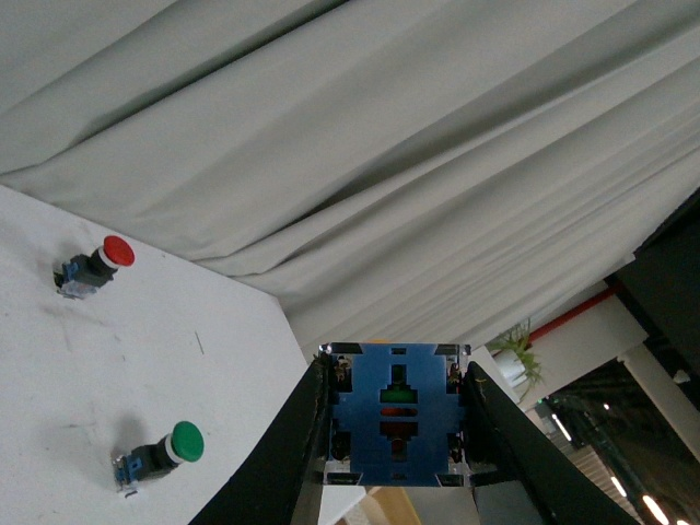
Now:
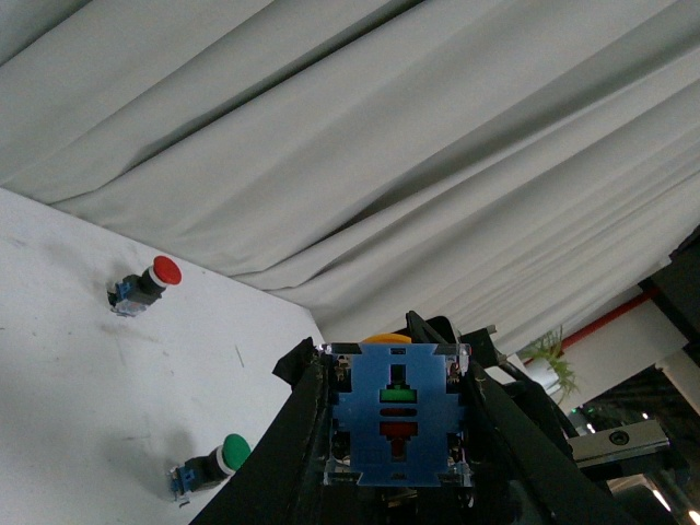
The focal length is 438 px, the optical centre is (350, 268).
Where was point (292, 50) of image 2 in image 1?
[253, 22]
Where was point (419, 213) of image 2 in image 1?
[388, 202]
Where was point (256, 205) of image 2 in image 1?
[218, 186]
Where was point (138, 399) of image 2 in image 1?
[83, 385]
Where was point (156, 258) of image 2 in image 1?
[107, 238]
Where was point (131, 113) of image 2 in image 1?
[77, 80]
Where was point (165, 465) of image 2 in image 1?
[111, 453]
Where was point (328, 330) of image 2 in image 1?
[295, 320]
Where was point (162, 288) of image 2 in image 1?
[113, 269]
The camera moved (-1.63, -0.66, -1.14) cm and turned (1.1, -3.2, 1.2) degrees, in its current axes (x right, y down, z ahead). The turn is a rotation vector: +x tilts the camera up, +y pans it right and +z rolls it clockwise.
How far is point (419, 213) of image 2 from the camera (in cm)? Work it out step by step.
Match in image 1: (388, 202)
Lens distortion: small
Without the rotation = (388, 202) rotated by (-1.1, 3.2, -1.2) degrees = (411, 209)
Disparity in x = 411 - 419 = -8 px, too small to triangulate
Estimated depth ≈ 80.8 cm
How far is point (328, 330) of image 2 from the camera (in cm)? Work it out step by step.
Match in image 1: (295, 320)
Lens distortion: small
Without the rotation = (295, 320) rotated by (-1.1, 3.2, -1.2) degrees = (321, 329)
Disparity in x = 321 - 328 = -7 px, too small to triangulate
Estimated depth ≈ 103.5 cm
